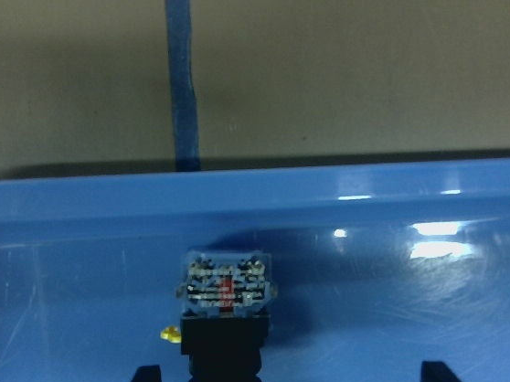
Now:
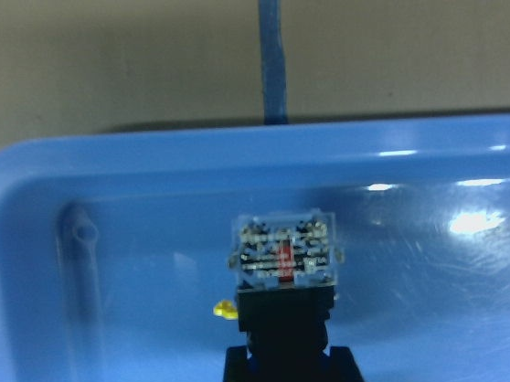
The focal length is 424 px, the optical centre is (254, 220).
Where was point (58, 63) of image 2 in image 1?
out of view
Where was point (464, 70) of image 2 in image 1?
[377, 116]
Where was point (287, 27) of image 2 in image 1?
[198, 70]
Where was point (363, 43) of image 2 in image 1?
[275, 87]
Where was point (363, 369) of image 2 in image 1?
out of view
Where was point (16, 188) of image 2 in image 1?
out of view
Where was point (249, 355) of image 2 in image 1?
on the gripper
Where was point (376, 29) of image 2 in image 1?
[288, 74]
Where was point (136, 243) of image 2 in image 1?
[38, 293]
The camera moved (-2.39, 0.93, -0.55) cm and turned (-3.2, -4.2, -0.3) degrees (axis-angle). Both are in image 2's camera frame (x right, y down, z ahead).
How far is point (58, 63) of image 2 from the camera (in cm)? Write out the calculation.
In image 1: out of view, so can't triangulate
Estimated depth: about 17.7 cm
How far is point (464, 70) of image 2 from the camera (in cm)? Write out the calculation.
In image 1: (377, 116)
Lens distortion: small
With the camera's turn undone = (377, 116) rotated by (3.2, 4.2, 0.3) degrees = (414, 88)
Disparity in x = 414 - 464 = -50 px
Pixels from centre = 414 - 254 = 160 px
Depth = (focal length * move right - pixels from centre * move ahead) / disparity = (424 * (-2.39) - 160 * (-0.55)) / (-50) = (-1013.36 - (-88)) / (-50) = -925.36 / (-50) = 18.5 cm
